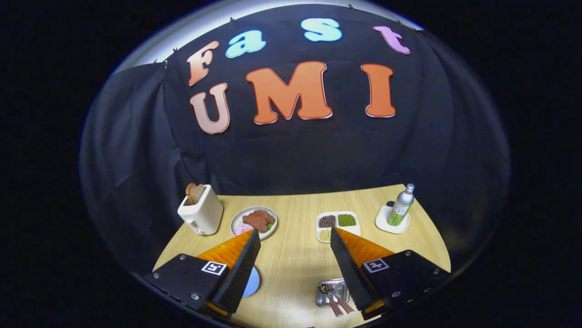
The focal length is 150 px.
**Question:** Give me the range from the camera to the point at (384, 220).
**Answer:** 44.6 centimetres

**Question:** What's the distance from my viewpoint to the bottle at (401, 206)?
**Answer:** 35.5 centimetres

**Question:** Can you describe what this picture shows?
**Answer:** A gripper with two jaws reaches towards a table holding a toaster, plates of food and a bottle, with large colourful letters on a dark curtain behind.

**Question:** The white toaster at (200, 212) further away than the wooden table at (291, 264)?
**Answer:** yes

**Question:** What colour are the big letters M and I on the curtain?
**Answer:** They are orange.

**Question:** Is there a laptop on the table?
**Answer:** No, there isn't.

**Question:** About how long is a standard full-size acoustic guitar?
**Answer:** A full-size acoustic guitar is about one metre long.

